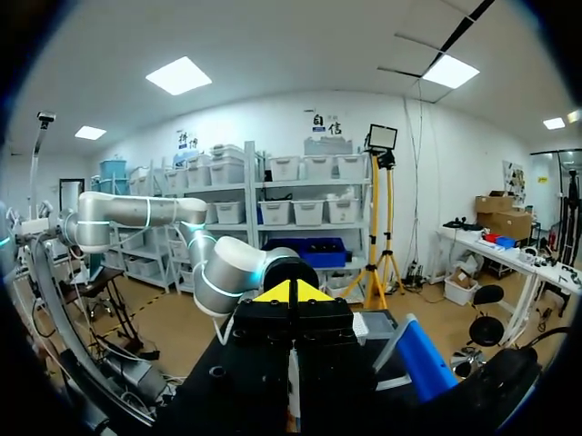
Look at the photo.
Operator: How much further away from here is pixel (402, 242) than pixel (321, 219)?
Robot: About 52 centimetres.
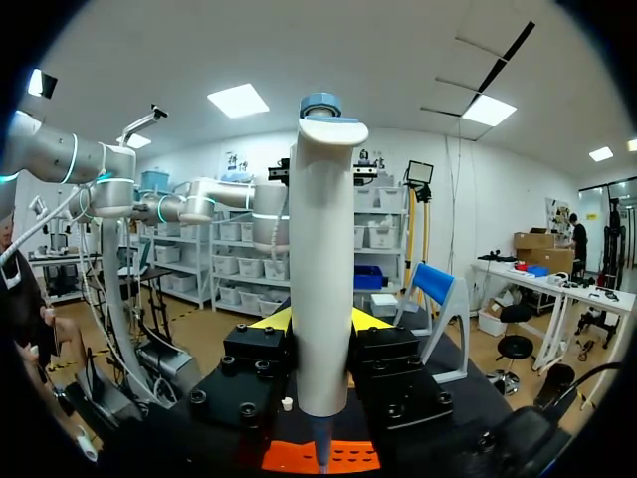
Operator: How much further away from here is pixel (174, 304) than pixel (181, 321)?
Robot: About 42 centimetres.
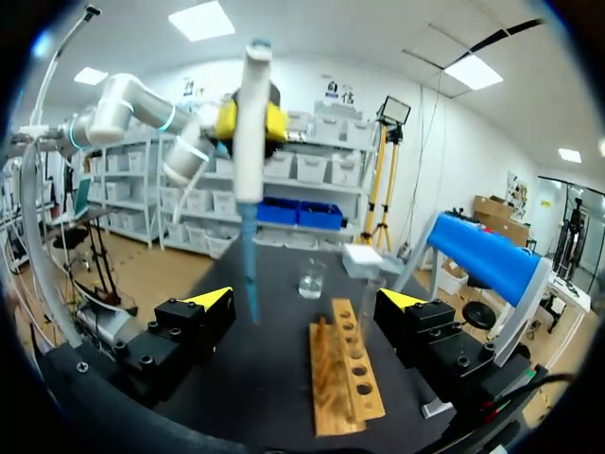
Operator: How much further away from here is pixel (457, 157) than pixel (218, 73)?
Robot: About 32 centimetres.
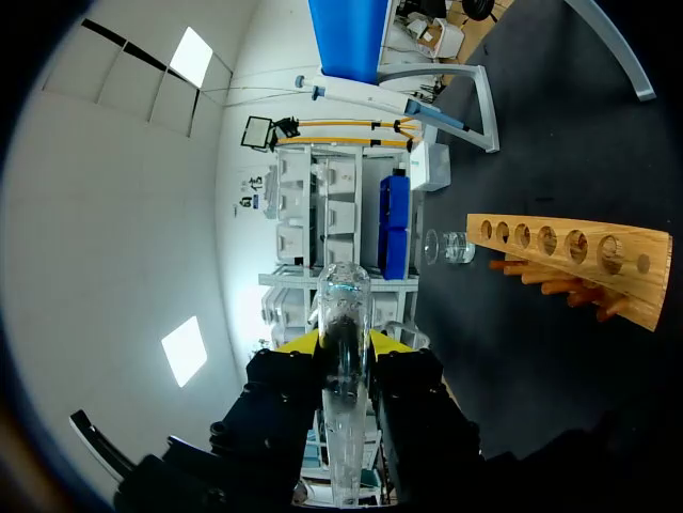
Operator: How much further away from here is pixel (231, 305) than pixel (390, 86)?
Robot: About 51 centimetres.
